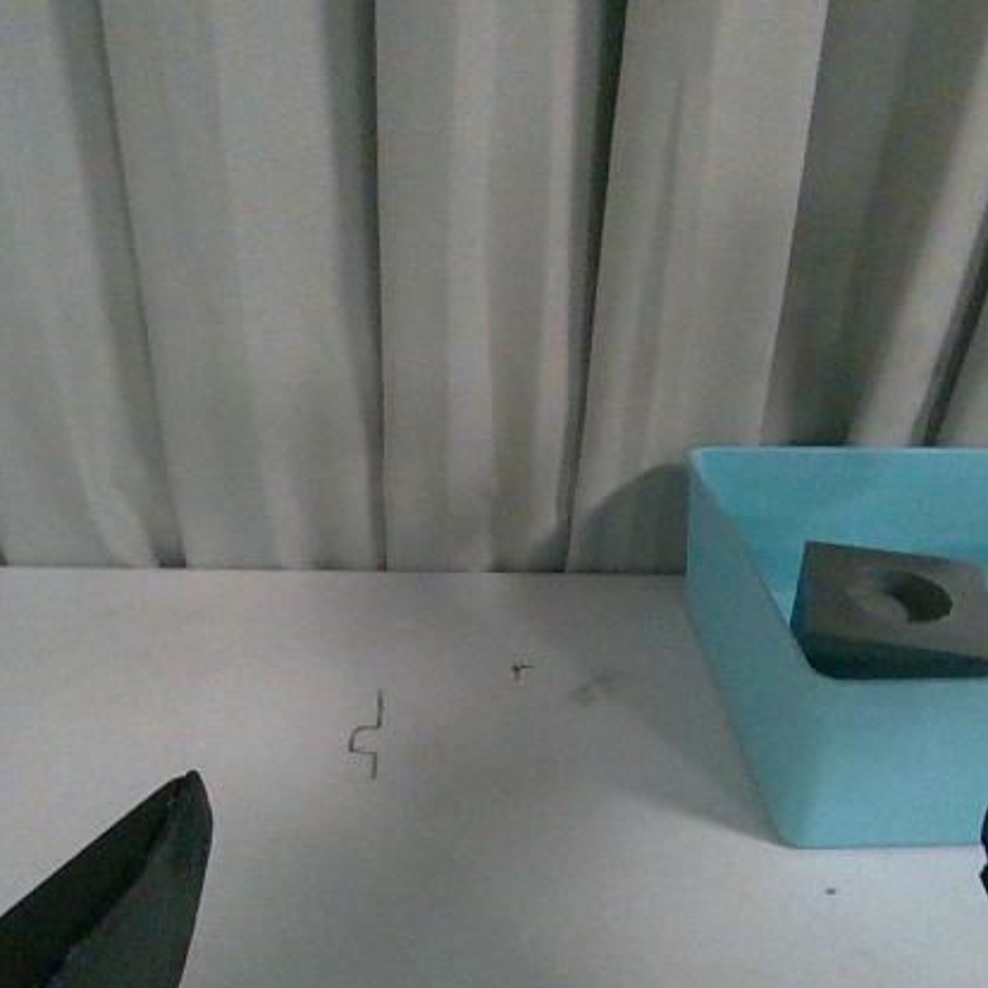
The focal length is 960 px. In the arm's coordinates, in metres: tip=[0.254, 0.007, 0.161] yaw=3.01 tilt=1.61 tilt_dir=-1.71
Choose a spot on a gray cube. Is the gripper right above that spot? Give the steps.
Gray cube: pixel (881, 614)
Where the gripper would land: below the picture
Error right in the picture ≈ 0.186 m
Error up in the picture ≈ 0.312 m
Picture right, in the arm's axes = (cos(yaw), sin(yaw)) = (cos(3.01), sin(3.01)) = (-0.991, 0.131)
Picture up, in the arm's axes = (-sin(yaw), cos(yaw)) = (-0.131, -0.991)
Move = error right × picture right + error up × picture up = 0.186 × (-0.991, 0.131) + 0.312 × (-0.131, -0.991) = (-0.225, -0.285) m
New position = tip + move = (0.254, 0.007) + (-0.225, -0.285) = (0.029, -0.278) m
Length of the move = √((-0.225)² + (-0.285)²) = 0.363 m
Lined up (within 0.02 m)? 0.363 ≥ 0.02, so no
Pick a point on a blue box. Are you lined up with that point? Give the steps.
Blue box: pixel (860, 762)
Where the gripper would land: below the picture
Error right in the picture ≈ 0.156 m
Error up in the picture ≈ 0.239 m
Picture right, in the arm's axes = (cos(yaw), sin(yaw)) = (cos(3.01), sin(3.01)) = (-0.991, 0.131)
Picture up, in the arm's axes = (-sin(yaw), cos(yaw)) = (-0.131, -0.991)
Move = error right × picture right + error up × picture up = 0.156 × (-0.991, 0.131) + 0.239 × (-0.131, -0.991) = (-0.186, -0.216) m
New position = tip + move = (0.254, 0.007) + (-0.186, -0.216) = (0.068, -0.209) m
Length of the move = √((-0.186)² + (-0.216)²) = 0.285 m
Lined up (within 0.02 m)? 0.285 ≥ 0.02, so no
